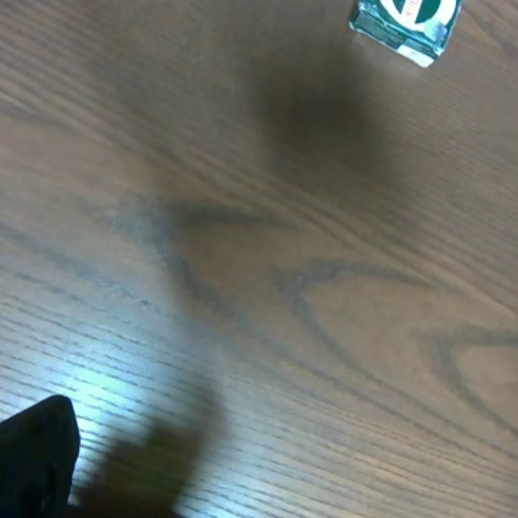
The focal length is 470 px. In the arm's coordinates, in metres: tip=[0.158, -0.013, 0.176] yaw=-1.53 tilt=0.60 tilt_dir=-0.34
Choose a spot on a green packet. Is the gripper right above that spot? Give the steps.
Green packet: at (407, 23)
Spot straight below the gripper: (217, 345)
Offset right in the picture ≈ 0.110 m
Offset up in the picture ≈ 0.199 m
Picture right, in the arm's axes = (cos(yaw), sin(yaw)) = (cos(-1.53), sin(-1.53)) = (0.041, -0.999)
Picture up, in the arm's axes = (-sin(yaw), cos(yaw)) = (0.999, 0.041)
Move = offset right · picture right + offset up · picture up = 0.110 · (0.041, -0.999) + 0.199 · (0.999, 0.041) = (0.203, -0.102) m
Goal = tip + move = (0.158, -0.013) + (0.203, -0.102) = (0.361, -0.115) m
Distance to move = √(0.203² + (-0.102)²) = 0.227 m
Lined up (within 0.02 m)? 0.227 ≥ 0.02, so no
